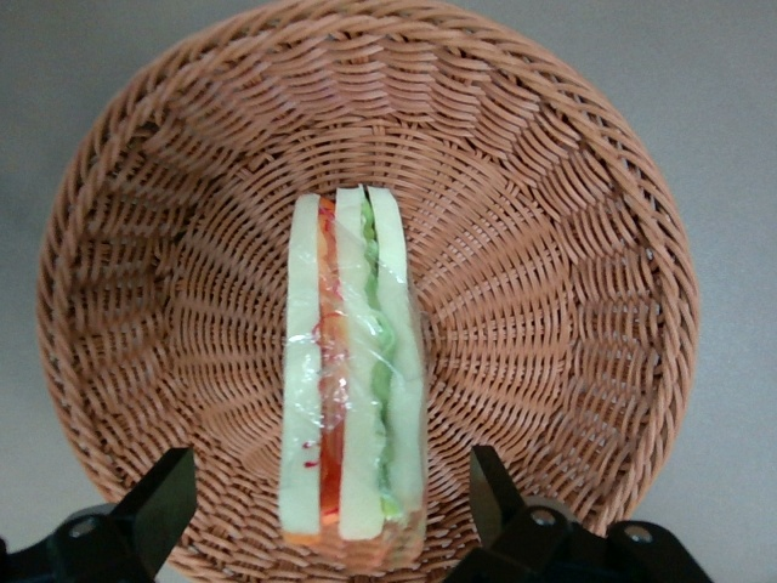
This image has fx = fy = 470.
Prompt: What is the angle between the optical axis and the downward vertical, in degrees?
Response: 13

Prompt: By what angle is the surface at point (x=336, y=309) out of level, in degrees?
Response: 44

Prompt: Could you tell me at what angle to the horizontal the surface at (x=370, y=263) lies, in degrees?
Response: 52

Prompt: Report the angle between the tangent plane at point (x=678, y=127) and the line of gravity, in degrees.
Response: 90

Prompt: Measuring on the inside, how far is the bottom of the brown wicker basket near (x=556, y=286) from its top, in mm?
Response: 44

